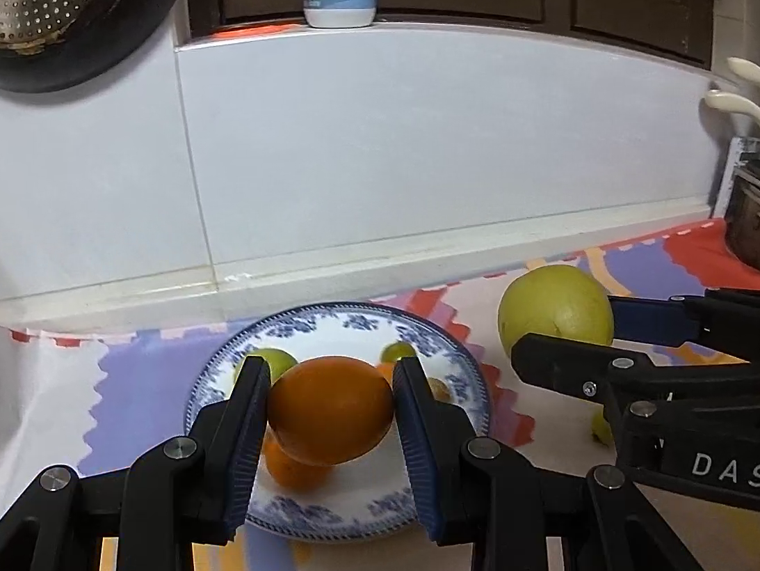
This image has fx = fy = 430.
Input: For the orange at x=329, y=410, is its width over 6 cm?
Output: No.
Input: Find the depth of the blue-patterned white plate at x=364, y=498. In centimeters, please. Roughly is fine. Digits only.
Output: 23
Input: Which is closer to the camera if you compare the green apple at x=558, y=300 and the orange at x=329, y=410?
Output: orange
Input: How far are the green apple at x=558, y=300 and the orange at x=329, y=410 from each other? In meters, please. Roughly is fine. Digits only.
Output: 0.10
